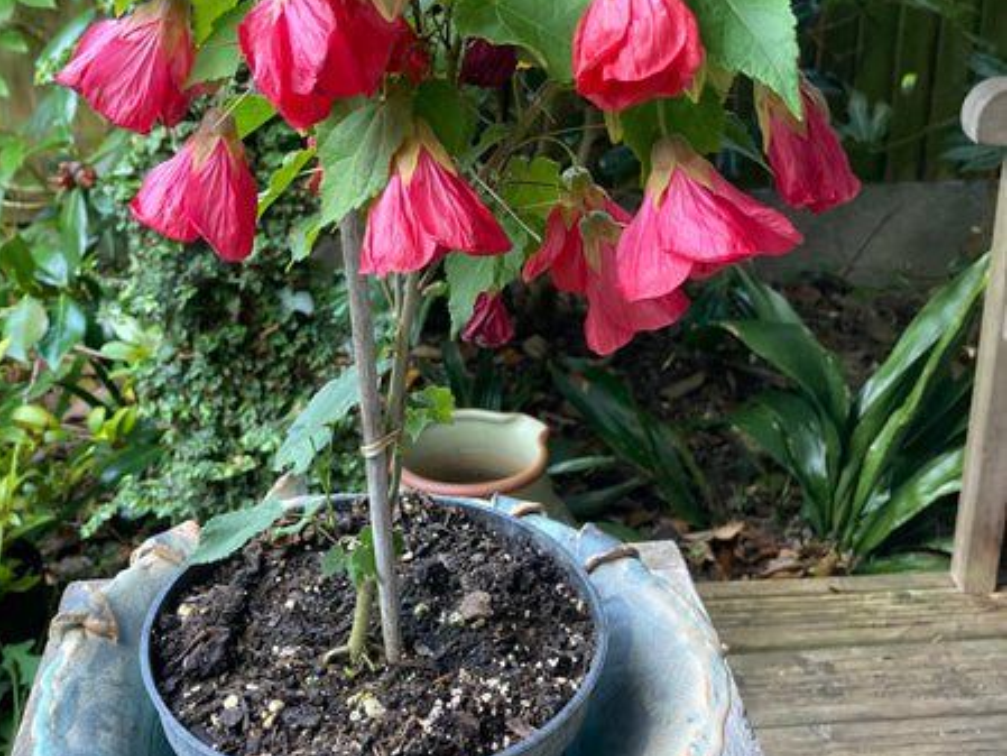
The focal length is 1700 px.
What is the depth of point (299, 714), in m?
0.73
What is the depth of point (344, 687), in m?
0.75
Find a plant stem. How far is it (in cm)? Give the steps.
Location: (373, 431)
Edge pixels: (350, 211), (395, 660)
Size in pixels = √((395 - 350)² + (660 - 211)²) = 451 px
Physical size ≈ 19.2 cm
Distance from the camera = focal length · physical size / size in pixels = 1700 · 19.2 / 451 = 72.4 cm
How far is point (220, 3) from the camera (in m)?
0.64
